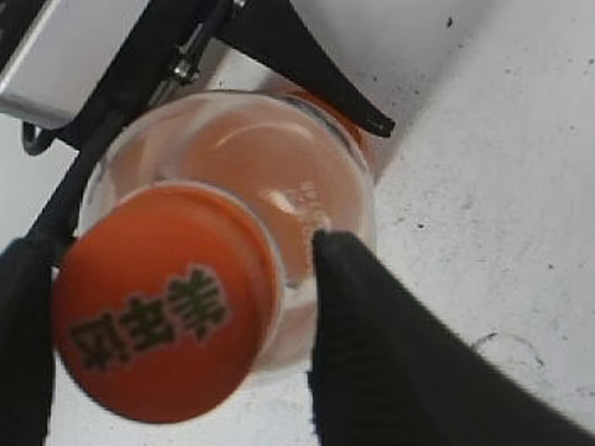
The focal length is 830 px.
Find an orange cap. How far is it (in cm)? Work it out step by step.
Pixel: (164, 304)
Edge pixels: (76, 381), (261, 228)
Size in pixels = √((261 − 76)² + (381 − 228)²) = 240 px
True size ≈ 3.1 cm
Depth = focal length × true size / size in pixels = 830 × 3.1 / 240 = 10.7 cm
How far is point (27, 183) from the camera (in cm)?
37.0
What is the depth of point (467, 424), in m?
0.074
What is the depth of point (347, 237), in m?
0.117
